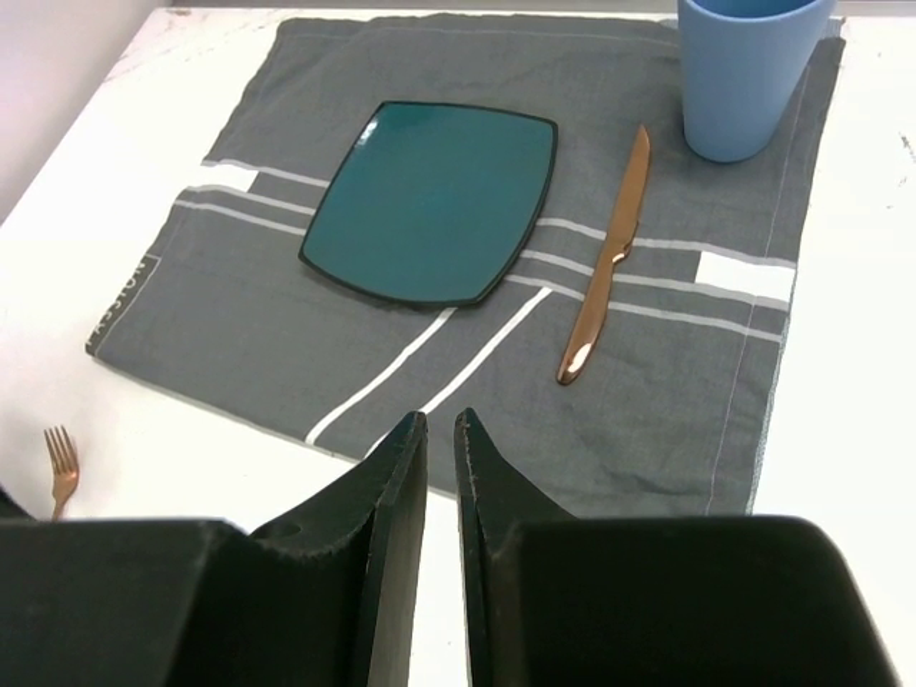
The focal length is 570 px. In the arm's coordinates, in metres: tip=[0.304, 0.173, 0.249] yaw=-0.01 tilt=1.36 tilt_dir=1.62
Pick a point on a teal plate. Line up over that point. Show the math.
Teal plate: at (424, 218)
Going straight down, the gripper lands at: (557, 542)
Offset right in the image ≈ -0.079 m
Offset up in the image ≈ 0.241 m
Image right, in the arm's axes = (cos(yaw), sin(yaw)) = (cos(-0.01), sin(-0.01)) = (1.000, -0.010)
Image up, in the arm's axes = (-sin(yaw), cos(yaw)) = (0.010, 1.000)
Move = offset right * image right + offset up * image up = -0.079 * (1.000, -0.010) + 0.241 * (0.010, 1.000) = (-0.077, 0.242) m
Goal = tip + move = (0.304, 0.173) + (-0.077, 0.242) = (0.227, 0.415) m
Distance to move = sqrt((-0.077)^2 + 0.242^2) = 0.254 m
Lined up already (within 0.02 m)? 0.254 >= 0.02, so no
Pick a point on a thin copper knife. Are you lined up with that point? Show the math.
Thin copper knife: at (624, 221)
Going straight down, the gripper lands at: (557, 542)
Offset right in the image ≈ 0.068 m
Offset up in the image ≈ 0.211 m
Image right, in the arm's axes = (cos(yaw), sin(yaw)) = (cos(-0.01), sin(-0.01)) = (1.000, -0.010)
Image up, in the arm's axes = (-sin(yaw), cos(yaw)) = (0.010, 1.000)
Move = offset right * image right + offset up * image up = 0.068 * (1.000, -0.010) + 0.211 * (0.010, 1.000) = (0.070, 0.210) m
Goal = tip + move = (0.304, 0.173) + (0.070, 0.210) = (0.374, 0.383) m
Distance to move = sqrt(0.070^2 + 0.210^2) = 0.221 m
Lined up (within 0.02 m)? 0.221 >= 0.02, so no
